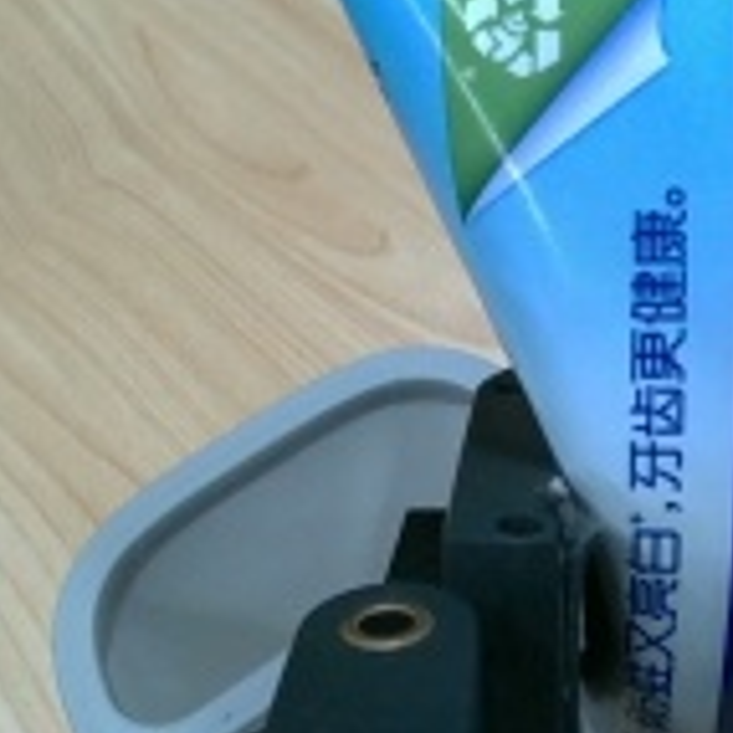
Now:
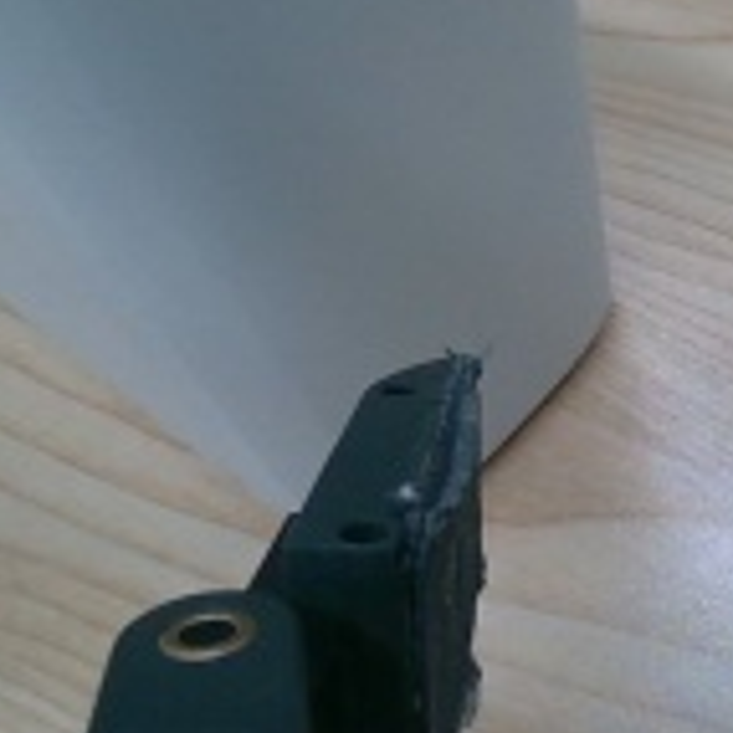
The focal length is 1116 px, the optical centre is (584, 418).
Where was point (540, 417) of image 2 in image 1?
out of view
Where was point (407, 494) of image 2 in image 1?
on the gripper
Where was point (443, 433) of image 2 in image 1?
on the gripper
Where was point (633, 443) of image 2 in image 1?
out of view
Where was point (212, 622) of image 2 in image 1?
on the gripper
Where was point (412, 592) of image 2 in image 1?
on the gripper
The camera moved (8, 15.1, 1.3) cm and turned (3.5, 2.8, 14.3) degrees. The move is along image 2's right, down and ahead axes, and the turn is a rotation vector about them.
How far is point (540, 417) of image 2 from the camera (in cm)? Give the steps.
Same point in image 1: out of view, so can't triangulate
Depth ≈ 18.0 cm
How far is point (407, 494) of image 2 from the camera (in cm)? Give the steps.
Same point in image 1: it moves with the camera, so can't triangulate
Depth ≈ 8.3 cm
